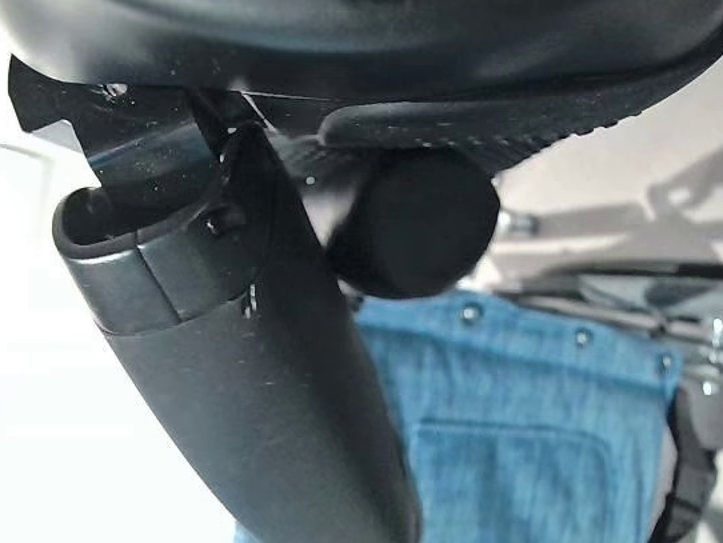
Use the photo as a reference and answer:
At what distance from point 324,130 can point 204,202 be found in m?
0.02

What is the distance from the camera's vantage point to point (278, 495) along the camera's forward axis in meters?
0.09

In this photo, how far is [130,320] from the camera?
0.214ft

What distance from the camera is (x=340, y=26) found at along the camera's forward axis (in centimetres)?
4.9

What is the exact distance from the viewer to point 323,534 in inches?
3.81

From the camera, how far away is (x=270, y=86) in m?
0.06

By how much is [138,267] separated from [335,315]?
1.54 inches

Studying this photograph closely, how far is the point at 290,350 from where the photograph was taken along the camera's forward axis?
75 millimetres

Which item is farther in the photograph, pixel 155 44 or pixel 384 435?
pixel 384 435

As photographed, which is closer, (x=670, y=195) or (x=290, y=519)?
(x=290, y=519)

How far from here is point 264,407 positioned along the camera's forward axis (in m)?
0.08

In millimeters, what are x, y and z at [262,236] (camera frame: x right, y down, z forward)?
(-17, -6, 69)

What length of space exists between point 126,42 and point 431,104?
0.04 meters

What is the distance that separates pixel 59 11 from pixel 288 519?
10.3 centimetres

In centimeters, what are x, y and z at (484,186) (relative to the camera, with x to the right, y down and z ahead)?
(2.7, -1.9, 9.1)

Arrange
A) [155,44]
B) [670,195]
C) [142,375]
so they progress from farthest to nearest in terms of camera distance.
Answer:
[670,195] → [142,375] → [155,44]

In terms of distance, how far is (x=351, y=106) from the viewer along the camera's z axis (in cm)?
6.3

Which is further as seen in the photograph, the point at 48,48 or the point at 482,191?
the point at 482,191

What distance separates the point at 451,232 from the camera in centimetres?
9.4

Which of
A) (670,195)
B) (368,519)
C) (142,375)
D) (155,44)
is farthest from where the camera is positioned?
(670,195)

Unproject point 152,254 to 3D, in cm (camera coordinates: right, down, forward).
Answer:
(-3.2, -0.3, 6.0)

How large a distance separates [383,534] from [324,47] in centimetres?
11.1

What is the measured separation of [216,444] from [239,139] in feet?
0.19
